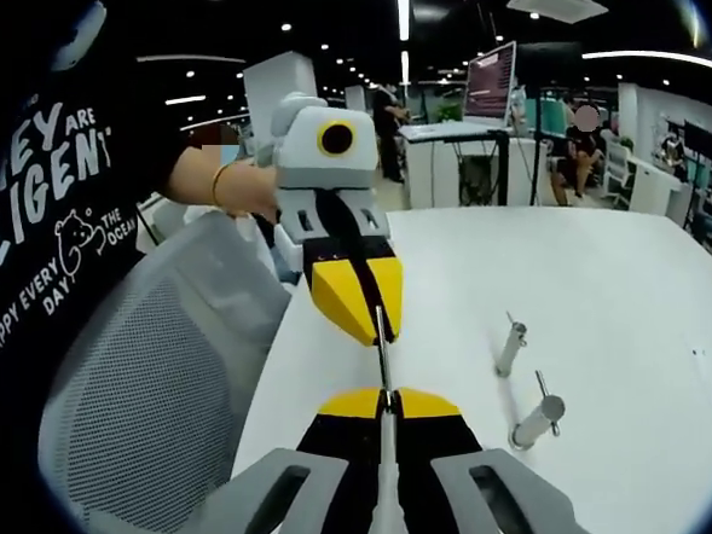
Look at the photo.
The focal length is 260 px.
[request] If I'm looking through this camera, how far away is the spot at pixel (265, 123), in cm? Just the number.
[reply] 356.5
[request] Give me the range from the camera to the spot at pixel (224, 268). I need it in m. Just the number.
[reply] 0.296
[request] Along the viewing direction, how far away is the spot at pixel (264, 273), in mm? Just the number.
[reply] 347
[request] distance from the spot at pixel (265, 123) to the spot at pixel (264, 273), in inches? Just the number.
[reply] 166.5
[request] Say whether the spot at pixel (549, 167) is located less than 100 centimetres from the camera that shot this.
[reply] No.
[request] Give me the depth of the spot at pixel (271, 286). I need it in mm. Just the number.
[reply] 349
